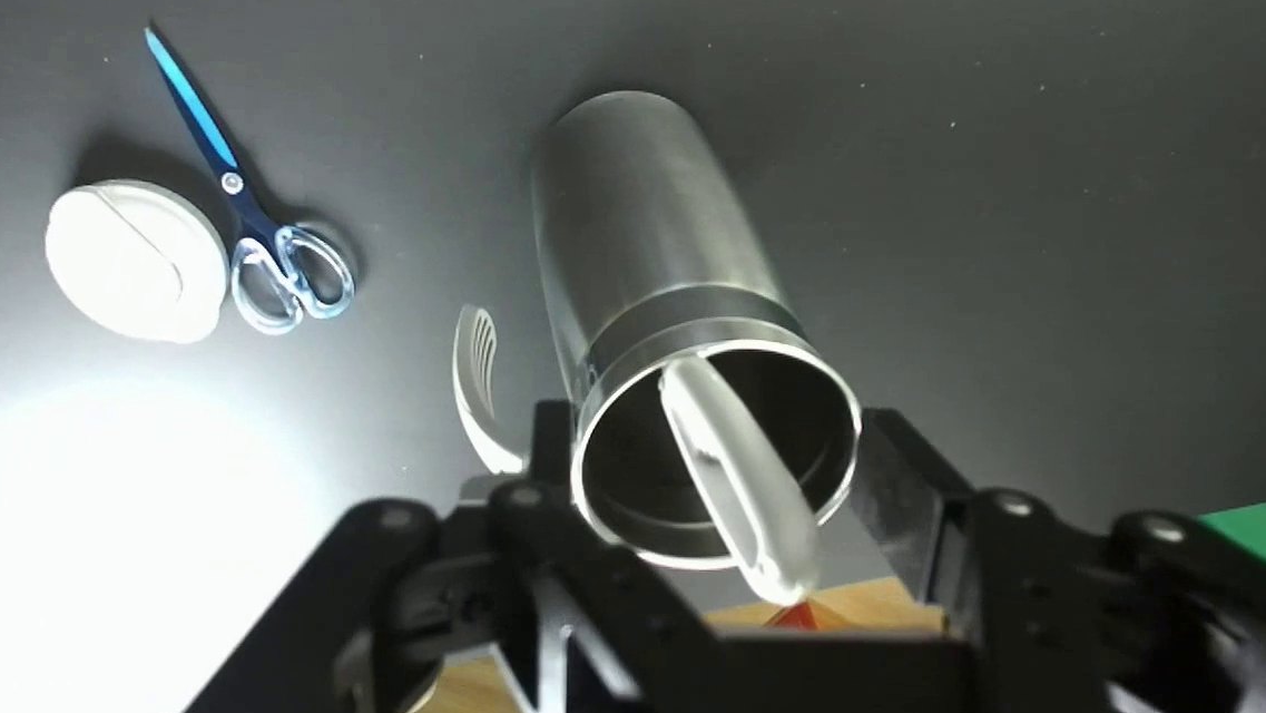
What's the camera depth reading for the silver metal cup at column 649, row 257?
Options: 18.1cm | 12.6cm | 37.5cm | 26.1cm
26.1cm

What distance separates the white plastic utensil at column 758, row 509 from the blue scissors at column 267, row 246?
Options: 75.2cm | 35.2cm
35.2cm

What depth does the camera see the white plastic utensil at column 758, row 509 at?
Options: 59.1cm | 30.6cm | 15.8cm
15.8cm

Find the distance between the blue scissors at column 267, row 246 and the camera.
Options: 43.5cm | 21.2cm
43.5cm

